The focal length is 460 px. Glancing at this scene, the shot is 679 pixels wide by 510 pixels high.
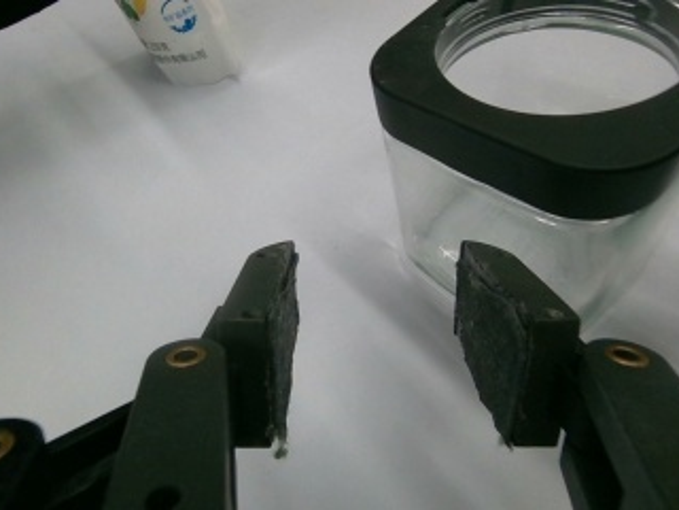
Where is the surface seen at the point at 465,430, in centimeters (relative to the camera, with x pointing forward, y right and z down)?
(13.8, 3.8, 5.2)

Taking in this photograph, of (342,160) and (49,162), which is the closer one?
(342,160)

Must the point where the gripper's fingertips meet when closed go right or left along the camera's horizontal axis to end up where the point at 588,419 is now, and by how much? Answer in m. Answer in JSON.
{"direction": "right", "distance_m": 0.026}

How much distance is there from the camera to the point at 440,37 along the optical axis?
0.117 metres

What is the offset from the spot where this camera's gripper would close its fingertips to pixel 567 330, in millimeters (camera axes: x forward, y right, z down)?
(-43, 25, 5)

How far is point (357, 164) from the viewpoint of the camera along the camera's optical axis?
0.701 ft

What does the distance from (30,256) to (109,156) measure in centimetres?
7.0

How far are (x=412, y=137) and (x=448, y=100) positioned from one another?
0.013 m

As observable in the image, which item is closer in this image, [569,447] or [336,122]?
[569,447]

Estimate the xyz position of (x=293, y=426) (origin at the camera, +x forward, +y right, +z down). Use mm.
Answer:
(150, -15, 55)

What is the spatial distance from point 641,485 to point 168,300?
0.175 meters

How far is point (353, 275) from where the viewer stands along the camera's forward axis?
0.587 feet

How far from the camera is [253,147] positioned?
9.33 inches

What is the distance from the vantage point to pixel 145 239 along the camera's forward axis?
8.46 inches

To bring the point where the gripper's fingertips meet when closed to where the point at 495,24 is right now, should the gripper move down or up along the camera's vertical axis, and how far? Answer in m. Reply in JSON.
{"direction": "up", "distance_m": 0.071}

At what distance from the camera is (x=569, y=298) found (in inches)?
6.08

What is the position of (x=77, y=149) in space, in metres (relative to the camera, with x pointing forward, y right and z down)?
(0.270, -0.154, -0.062)

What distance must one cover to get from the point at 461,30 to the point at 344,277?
0.093m

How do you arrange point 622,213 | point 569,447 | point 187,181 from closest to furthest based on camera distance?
point 569,447, point 622,213, point 187,181

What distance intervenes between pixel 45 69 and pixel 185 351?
36.8 centimetres

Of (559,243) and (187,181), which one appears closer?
(559,243)

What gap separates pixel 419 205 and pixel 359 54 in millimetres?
126

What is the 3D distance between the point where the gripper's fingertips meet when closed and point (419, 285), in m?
0.061

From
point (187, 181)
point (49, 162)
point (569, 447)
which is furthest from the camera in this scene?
point (49, 162)

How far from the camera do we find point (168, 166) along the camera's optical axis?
24.3cm

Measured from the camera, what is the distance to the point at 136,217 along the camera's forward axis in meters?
0.224

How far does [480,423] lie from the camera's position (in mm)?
138
